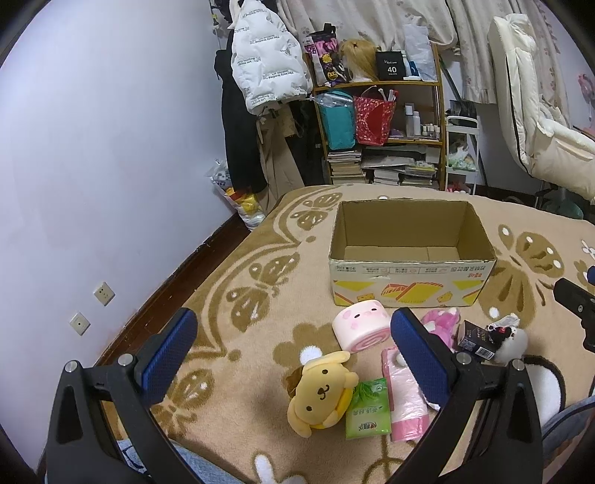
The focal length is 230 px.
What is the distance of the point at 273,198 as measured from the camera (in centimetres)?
135.3

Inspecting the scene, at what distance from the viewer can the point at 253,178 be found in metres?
1.220

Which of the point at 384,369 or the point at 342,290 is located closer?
the point at 384,369

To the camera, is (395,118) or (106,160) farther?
(395,118)

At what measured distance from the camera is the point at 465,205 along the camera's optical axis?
31.9cm

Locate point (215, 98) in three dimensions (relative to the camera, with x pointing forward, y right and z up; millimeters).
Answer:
(1165, -488, 900)

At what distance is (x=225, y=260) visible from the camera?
0.545 metres

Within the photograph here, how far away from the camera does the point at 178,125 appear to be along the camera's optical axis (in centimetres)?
101.8

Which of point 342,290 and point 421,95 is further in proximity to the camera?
point 421,95

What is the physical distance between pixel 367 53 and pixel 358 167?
2.169 feet

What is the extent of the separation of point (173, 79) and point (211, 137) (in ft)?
1.473

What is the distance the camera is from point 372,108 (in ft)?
3.036

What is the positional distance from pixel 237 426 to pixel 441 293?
34.7cm

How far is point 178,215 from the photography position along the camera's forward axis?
1.137 meters

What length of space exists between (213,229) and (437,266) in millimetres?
1317

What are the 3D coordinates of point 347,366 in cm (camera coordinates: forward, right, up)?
(28.0, 7.4, -17.0)

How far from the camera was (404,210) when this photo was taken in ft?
1.207
